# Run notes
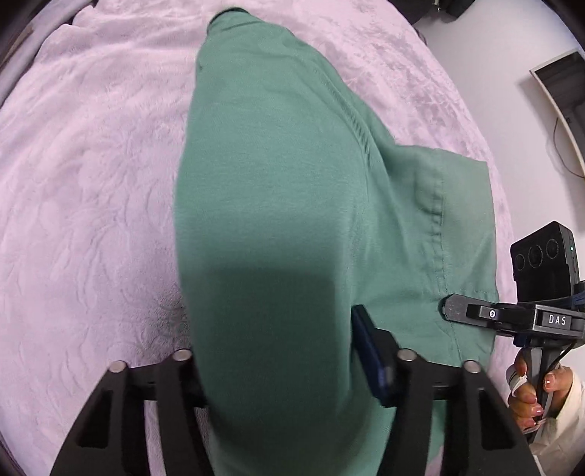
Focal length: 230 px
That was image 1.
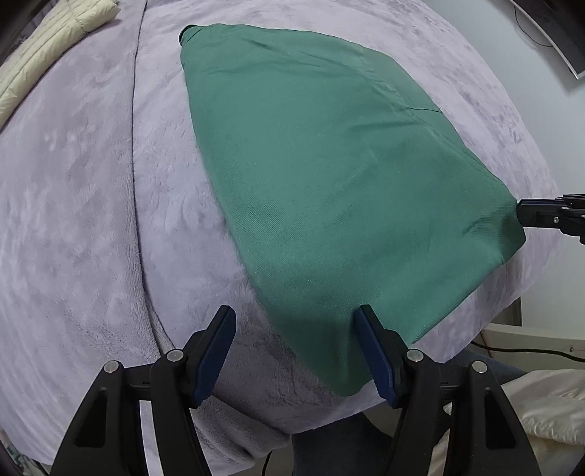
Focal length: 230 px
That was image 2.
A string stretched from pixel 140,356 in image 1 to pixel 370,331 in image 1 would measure one hundred five millimetres.
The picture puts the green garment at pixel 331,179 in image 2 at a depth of one hundred thirty-nine millimetres.
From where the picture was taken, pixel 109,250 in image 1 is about eighty-seven millimetres away.
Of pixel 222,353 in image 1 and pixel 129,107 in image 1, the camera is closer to pixel 222,353 in image 1.
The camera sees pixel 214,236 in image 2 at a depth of one hundred fifty-eight millimetres.
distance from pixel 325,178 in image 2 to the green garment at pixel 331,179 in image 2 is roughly four millimetres
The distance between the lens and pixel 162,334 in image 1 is eighty-nine millimetres.
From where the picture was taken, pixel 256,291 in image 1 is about seventy-eight millimetres away.
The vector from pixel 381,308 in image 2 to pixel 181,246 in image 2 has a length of one hundred forty millimetres.
